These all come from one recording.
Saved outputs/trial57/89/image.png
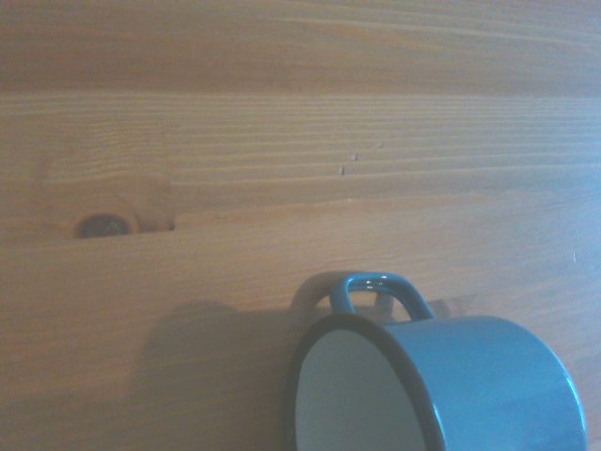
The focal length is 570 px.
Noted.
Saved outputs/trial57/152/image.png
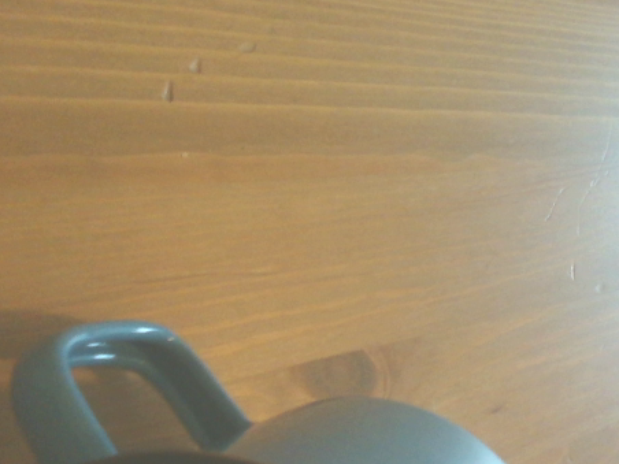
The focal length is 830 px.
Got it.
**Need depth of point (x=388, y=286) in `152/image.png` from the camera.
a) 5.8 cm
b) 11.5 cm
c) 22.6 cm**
c

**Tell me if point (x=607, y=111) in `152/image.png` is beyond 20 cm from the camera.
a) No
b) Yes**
b

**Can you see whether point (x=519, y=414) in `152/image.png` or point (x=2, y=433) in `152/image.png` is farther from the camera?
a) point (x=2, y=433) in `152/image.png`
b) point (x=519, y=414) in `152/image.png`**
b

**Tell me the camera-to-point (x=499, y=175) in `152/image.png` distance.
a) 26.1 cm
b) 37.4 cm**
a

